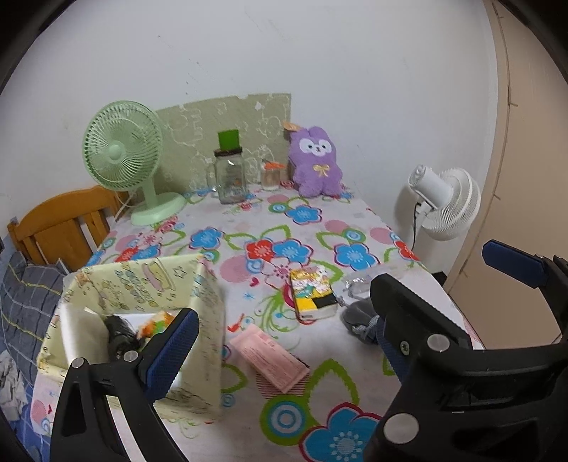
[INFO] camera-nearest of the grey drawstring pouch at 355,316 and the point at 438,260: grey drawstring pouch at 355,316
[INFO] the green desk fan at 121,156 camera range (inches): 13.1
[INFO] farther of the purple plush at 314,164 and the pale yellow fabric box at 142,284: purple plush
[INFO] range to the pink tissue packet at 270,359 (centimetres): 21.6
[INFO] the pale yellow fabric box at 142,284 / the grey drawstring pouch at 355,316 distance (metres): 0.260
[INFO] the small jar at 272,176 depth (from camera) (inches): 23.1
